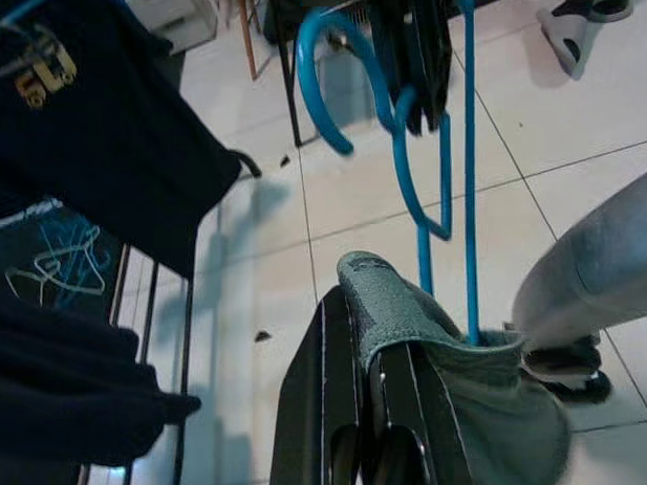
Verify: the surface at (176, 122) has smaller depth from the camera than the surface at (331, 246). Return a boolean.
Answer:
true
Taking depth into account, what's the distance between the surface at (551, 290) and the surface at (395, 78) in centimeters?
Answer:
roughly 29.7 cm
Which is further off, the surface at (551, 290) or the surface at (181, 352)?
Answer:
the surface at (181, 352)
Looking at this photo, what's the depth of the surface at (332, 383) in centimeters?
Answer:
roughly 7.0 cm
Work out how much farther the surface at (544, 313) lies from the camera than the surface at (395, 78) does. Give it in centimeters.
Answer:
roughly 23.2 cm
Between the surface at (332, 383) and the surface at (181, 352), what's the distance in centimeters?
Answer:
roughly 115.0 cm
